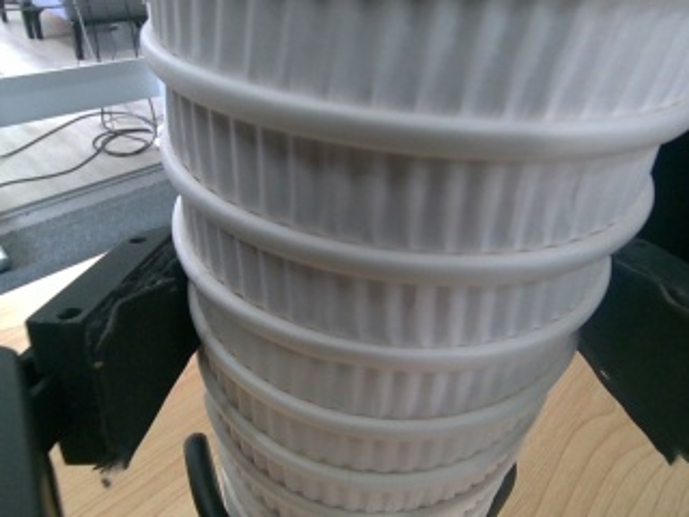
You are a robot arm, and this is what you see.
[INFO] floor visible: Yes.
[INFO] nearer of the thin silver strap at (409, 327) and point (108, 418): No thin silver strap in this image.
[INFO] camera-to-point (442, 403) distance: 6.0 centimeters.
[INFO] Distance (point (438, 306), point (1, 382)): 5.7 centimeters.
